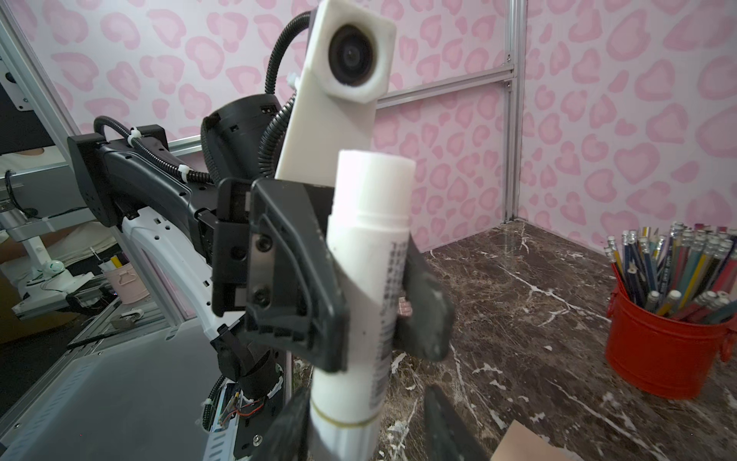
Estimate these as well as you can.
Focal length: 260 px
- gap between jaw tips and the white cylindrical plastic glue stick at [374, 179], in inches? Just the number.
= 2.7
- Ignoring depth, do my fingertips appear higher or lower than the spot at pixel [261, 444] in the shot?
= higher
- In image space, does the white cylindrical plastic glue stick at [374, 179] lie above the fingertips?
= yes
